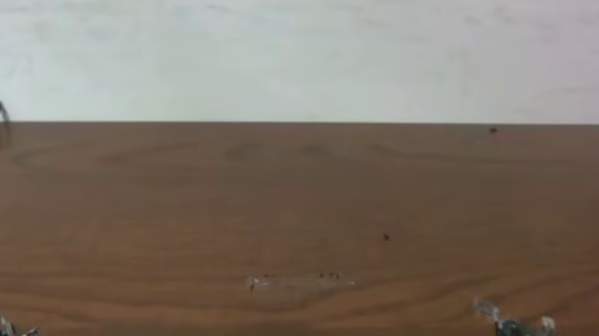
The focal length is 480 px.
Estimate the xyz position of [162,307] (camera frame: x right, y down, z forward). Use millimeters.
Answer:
(-97, 99, 323)

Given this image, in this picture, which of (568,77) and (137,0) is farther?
(568,77)

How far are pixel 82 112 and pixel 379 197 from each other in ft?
1.26

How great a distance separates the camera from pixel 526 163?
56.6 cm

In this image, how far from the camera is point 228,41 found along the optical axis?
1.875 ft

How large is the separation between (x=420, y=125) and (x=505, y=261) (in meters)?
0.28

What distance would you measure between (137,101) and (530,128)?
1.667 ft

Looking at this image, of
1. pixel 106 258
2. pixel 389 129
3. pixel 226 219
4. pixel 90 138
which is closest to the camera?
pixel 106 258

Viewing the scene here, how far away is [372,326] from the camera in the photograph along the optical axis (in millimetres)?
326

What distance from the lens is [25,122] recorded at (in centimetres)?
57.6

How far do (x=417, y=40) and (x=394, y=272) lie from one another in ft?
1.08

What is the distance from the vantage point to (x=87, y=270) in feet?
1.14

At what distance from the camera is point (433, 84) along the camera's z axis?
0.63 metres

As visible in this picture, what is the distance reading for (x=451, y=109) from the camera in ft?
2.13

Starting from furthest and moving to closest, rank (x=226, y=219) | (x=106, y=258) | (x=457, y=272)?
1. (x=226, y=219)
2. (x=457, y=272)
3. (x=106, y=258)

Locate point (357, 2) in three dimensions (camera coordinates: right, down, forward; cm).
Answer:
(6.4, -19.0, 57.3)

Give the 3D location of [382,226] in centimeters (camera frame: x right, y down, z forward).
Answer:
(7.2, 5.3, 43.4)

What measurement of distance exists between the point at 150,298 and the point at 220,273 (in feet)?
0.19

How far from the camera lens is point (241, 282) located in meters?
0.35

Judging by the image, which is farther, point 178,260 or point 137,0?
point 137,0

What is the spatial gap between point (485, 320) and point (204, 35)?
421 millimetres

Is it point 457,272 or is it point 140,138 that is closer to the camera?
point 457,272

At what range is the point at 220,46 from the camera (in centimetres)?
57.3
